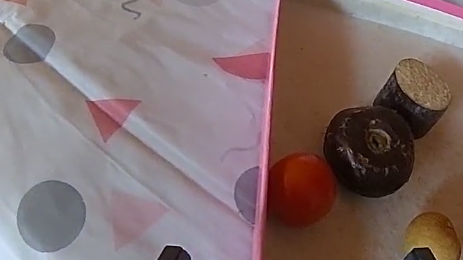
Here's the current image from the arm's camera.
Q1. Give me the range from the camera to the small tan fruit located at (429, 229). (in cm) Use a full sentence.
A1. The range from the camera to the small tan fruit located at (429, 229) is 17.2 centimetres.

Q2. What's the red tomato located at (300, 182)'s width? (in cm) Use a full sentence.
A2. The breadth of the red tomato located at (300, 182) is about 2.8 centimetres.

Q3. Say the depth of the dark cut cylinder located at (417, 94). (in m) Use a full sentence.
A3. The distance between the lens and the dark cut cylinder located at (417, 94) is 0.209 metres.

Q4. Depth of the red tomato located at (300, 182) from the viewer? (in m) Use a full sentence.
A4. From the lens, the red tomato located at (300, 182) is about 0.162 metres away.

